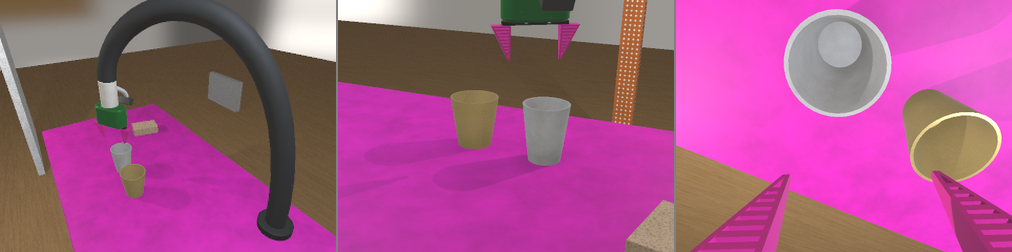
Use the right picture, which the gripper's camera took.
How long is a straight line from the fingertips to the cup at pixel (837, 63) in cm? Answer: 14.8 cm
